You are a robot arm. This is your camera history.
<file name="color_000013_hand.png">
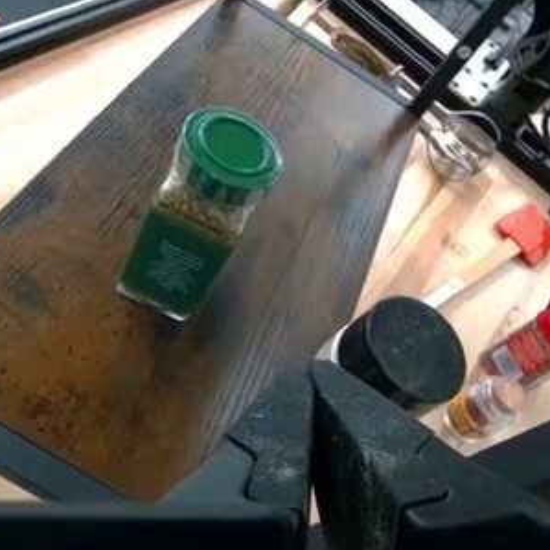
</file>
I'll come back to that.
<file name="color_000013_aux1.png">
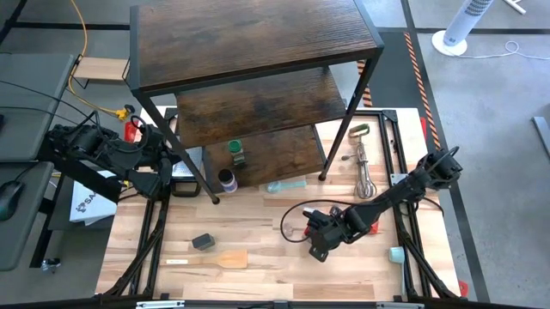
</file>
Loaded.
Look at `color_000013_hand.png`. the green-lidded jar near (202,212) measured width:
0.041 metres
